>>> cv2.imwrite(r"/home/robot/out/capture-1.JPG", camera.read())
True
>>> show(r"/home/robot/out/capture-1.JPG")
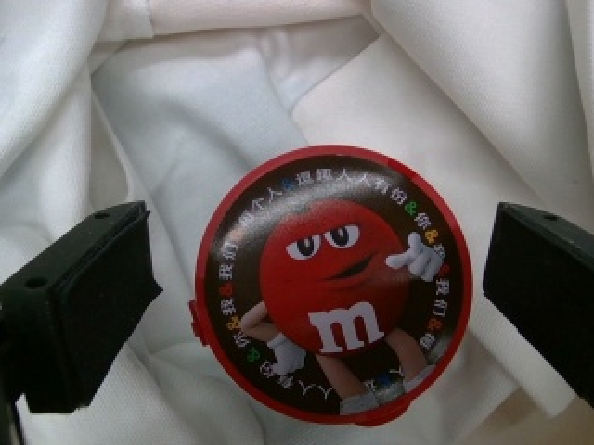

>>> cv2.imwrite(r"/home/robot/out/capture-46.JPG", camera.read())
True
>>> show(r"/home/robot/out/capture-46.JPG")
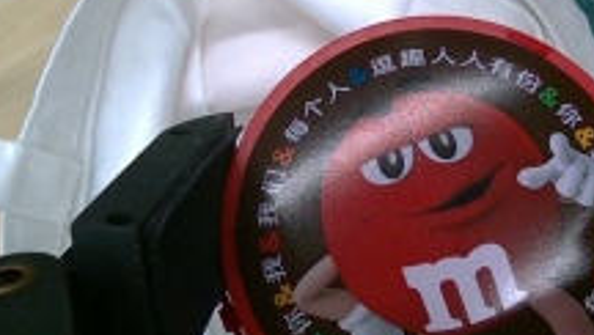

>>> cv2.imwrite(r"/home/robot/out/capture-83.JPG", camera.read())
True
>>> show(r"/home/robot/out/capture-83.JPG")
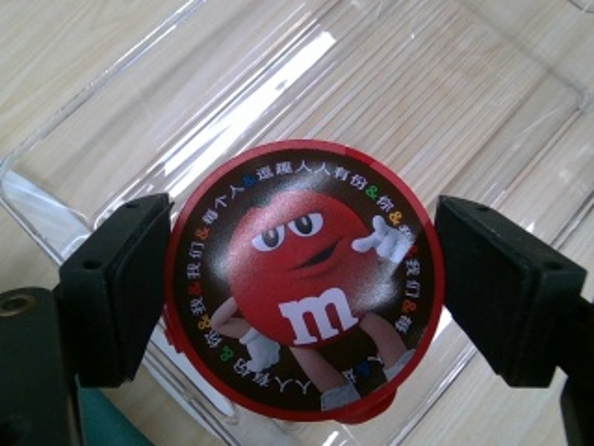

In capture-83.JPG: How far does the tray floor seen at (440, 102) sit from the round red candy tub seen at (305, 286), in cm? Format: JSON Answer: {"estimate_cm": 19.4}
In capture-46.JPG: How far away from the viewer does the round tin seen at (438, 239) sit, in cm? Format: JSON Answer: {"estimate_cm": 7.7}
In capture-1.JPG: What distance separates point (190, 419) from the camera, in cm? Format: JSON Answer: {"estimate_cm": 11.7}
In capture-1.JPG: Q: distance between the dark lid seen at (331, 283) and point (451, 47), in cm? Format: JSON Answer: {"estimate_cm": 10.3}
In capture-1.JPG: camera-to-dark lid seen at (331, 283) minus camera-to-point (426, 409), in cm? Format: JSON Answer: {"estimate_cm": -6.2}
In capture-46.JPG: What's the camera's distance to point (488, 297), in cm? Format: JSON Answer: {"estimate_cm": 7.5}
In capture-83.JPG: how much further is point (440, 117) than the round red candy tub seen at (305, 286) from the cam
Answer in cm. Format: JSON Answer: {"estimate_cm": 15.4}
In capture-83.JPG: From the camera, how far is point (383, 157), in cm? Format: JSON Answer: {"estimate_cm": 23.0}
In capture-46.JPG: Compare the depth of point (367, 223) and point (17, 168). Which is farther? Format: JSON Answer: {"estimate": "point (17, 168)"}
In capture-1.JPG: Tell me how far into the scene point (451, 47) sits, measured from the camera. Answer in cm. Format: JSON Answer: {"estimate_cm": 14.2}
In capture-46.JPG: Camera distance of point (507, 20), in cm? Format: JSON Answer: {"estimate_cm": 23.3}
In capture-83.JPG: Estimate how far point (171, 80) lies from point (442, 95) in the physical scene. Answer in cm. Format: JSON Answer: {"estimate_cm": 15.9}
